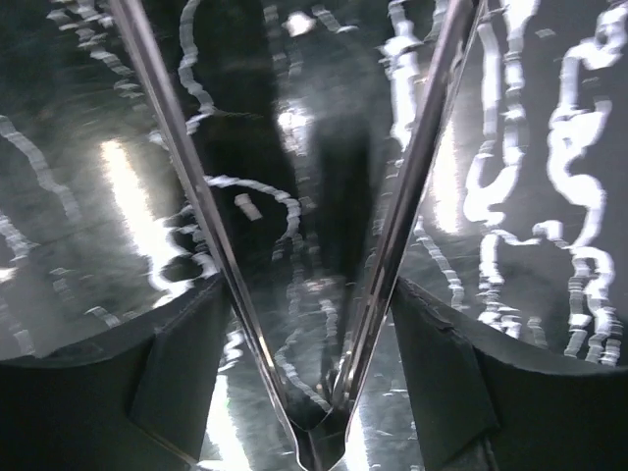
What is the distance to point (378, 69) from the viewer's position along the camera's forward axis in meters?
0.136

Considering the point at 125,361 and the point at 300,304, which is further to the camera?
the point at 300,304

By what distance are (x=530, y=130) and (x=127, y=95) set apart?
0.499 feet

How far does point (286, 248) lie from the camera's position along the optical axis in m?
0.153

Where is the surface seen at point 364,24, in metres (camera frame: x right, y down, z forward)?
(0.017, -0.074, 0.130)

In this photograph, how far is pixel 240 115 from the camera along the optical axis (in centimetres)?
13.3

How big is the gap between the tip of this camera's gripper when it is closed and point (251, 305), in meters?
0.027

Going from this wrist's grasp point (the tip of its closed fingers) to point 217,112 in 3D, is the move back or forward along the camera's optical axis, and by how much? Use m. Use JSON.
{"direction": "back", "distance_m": 0.018}

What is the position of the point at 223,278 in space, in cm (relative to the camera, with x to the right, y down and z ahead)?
(-3.5, 1.5, 14.6)

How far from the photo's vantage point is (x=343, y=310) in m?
0.167

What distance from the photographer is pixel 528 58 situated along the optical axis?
0.144 metres

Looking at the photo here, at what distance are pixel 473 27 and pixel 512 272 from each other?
0.347ft

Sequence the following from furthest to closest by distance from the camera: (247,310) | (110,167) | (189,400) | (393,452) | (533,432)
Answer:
(393,452) → (247,310) → (110,167) → (189,400) → (533,432)

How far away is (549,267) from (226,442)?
174 millimetres

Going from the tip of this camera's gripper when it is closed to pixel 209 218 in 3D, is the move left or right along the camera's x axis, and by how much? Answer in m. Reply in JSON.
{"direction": "left", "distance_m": 0.038}

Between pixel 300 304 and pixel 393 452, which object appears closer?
pixel 300 304

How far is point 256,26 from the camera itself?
124 mm

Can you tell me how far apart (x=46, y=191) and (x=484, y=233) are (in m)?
0.170

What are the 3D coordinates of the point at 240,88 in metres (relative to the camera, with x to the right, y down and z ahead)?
(-0.025, -0.051, 0.130)

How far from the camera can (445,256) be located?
0.167m

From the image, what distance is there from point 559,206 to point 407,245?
0.072 meters

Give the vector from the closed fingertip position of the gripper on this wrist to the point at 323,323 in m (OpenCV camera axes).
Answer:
(0.005, 0.017, 0.018)

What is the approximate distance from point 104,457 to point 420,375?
8.3 cm

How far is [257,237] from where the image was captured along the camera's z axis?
14.9 cm

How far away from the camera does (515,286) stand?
0.180 m

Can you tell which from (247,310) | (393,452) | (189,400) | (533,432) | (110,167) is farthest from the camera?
(393,452)

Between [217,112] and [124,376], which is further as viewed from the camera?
[217,112]
